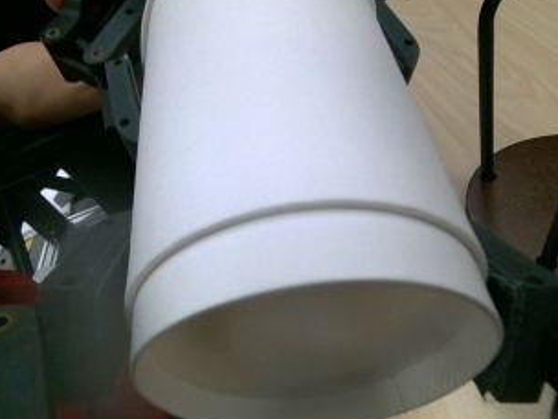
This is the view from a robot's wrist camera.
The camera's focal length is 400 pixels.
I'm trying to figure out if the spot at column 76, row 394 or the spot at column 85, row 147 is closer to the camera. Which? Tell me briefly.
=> The spot at column 76, row 394, by the look of it.
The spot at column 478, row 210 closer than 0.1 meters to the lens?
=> No.
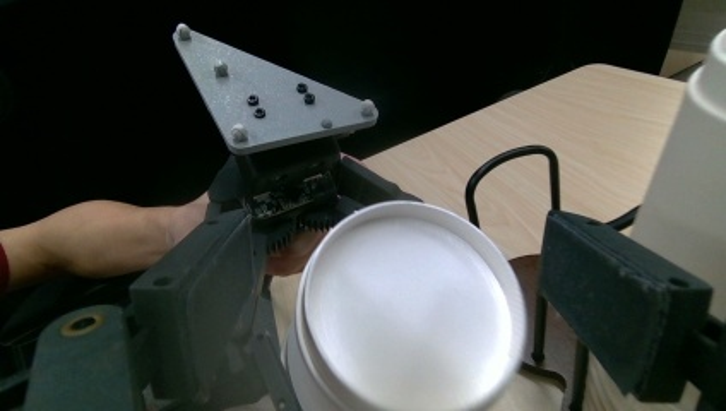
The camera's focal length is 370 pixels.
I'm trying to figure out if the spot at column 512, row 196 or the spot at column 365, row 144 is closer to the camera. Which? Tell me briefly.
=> The spot at column 512, row 196, by the look of it.
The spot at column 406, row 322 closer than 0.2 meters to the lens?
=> Yes.
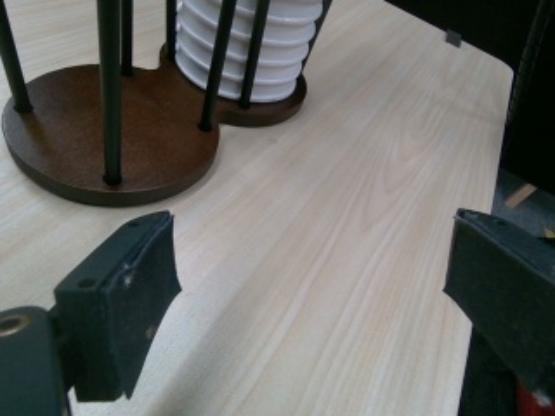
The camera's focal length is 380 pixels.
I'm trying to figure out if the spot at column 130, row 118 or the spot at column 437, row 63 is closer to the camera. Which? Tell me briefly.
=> The spot at column 130, row 118, by the look of it.
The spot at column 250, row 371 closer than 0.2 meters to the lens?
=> Yes.
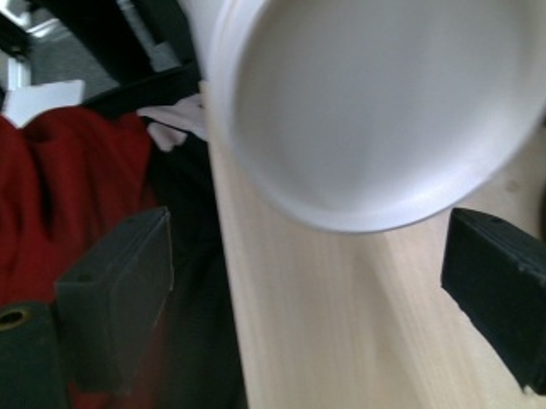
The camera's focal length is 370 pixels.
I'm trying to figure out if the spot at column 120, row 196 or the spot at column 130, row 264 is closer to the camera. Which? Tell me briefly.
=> The spot at column 130, row 264, by the look of it.
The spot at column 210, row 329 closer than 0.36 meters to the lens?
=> Yes.
